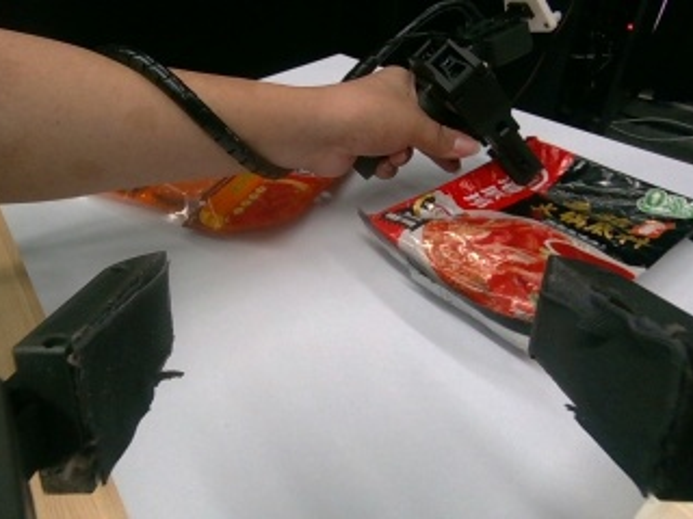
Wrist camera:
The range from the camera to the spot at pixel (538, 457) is 230 mm.
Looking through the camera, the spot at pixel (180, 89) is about 258 mm away.
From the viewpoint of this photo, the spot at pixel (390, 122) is 317 mm away.
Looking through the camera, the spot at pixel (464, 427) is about 242 mm away.
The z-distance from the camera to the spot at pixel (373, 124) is 313 mm.
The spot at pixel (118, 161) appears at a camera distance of 259 mm.
